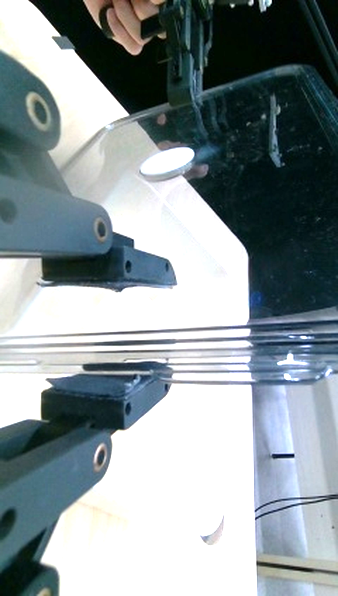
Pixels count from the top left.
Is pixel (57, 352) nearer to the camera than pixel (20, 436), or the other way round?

pixel (20, 436)

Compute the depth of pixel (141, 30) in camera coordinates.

29.6 centimeters

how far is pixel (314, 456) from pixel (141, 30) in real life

143.4 centimeters

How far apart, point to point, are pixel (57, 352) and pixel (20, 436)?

3.1 centimeters

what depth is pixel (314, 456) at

122.7 centimeters

